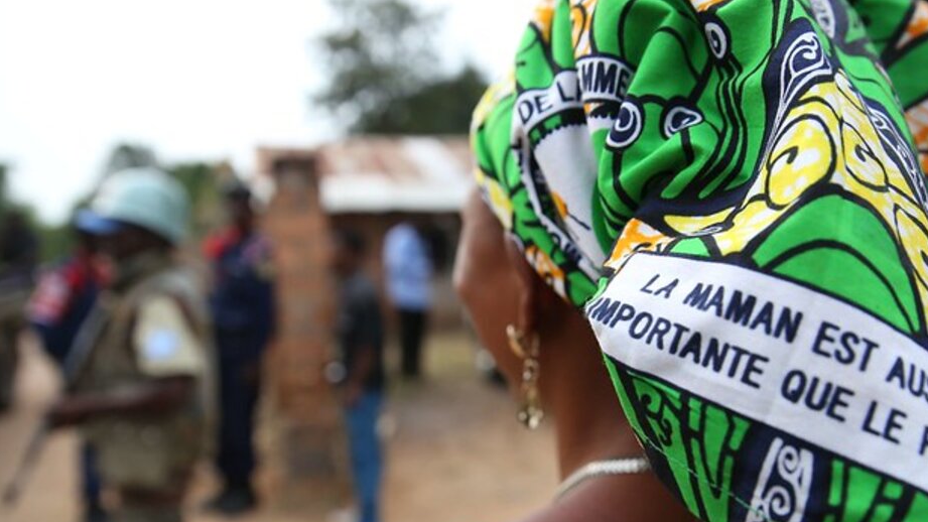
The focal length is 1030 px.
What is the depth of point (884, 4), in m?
1.465
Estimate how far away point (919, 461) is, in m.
1.059
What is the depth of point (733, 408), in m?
1.098
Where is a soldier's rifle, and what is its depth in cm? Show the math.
Location: (69, 383)
Endpoints: (6, 507), (103, 296)
Apparent size = √((103 − 6)² + (507 − 296)²) = 232 px
Real size ≈ 78.4 cm
Depth = focal length × real size / apparent size = 1030 × 78.4 / 232 = 348.1 cm
